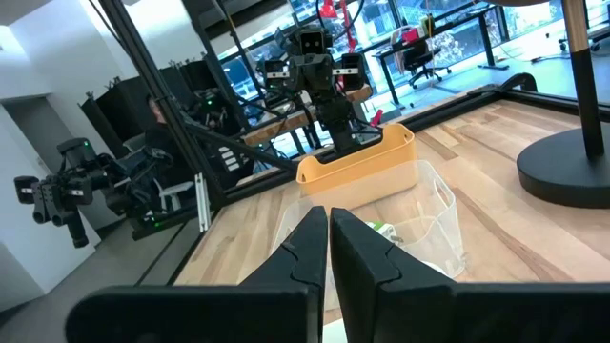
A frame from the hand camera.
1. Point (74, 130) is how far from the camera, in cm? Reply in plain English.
The depth of point (74, 130) is 346.0 centimetres.
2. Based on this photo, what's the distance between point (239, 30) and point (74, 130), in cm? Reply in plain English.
Taking depth into account, point (239, 30) and point (74, 130) are 217.2 centimetres apart.
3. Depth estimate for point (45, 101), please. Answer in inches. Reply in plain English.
In camera coordinates, point (45, 101) has a depth of 134.0 inches.
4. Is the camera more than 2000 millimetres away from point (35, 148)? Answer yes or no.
Yes.
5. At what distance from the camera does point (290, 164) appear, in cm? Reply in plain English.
From the lens, point (290, 164) is about 76.1 centimetres away.
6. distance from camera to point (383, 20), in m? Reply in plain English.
Measured from the camera, point (383, 20) is 3.472 metres away.
